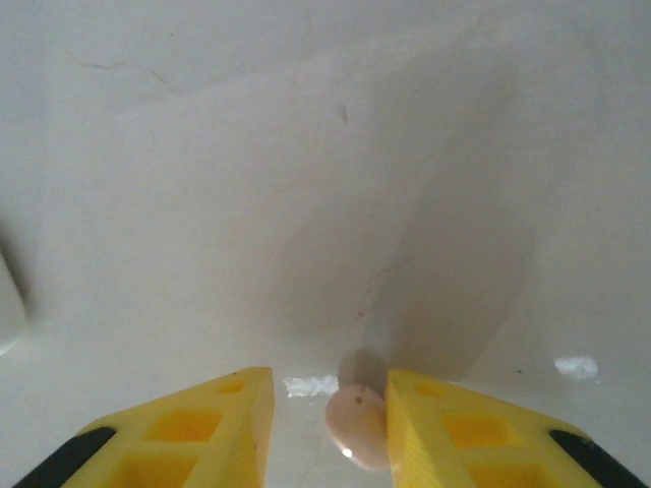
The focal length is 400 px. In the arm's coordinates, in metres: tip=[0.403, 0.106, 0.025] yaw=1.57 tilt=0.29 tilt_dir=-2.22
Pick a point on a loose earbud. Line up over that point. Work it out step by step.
Loose earbud: at (358, 425)
Going straight down, the gripper lands at: (337, 363)
Offset right in the picture ~ 0.007 m
Offset up in the picture ~ -0.007 m
Picture right, in the arm's axes = (cos(yaw), sin(yaw)) = (cos(1.57), sin(1.57)) = (0.001, 1.000)
Picture up, in the arm's axes = (-sin(yaw), cos(yaw)) = (-1.000, 0.001)
Move = offset right * picture right + offset up * picture up = 0.007 * (0.001, 1.000) + (-0.007) * (-1.000, 0.001) = (0.007, 0.007) m
Target = tip + move = (0.403, 0.106) + (0.007, 0.007) = (0.410, 0.113) m
Distance to move = sqrt(0.007**2 + 0.007**2) = 0.010 m
Lined up already (within 0.02 m)? 0.010 < 0.02, so yes
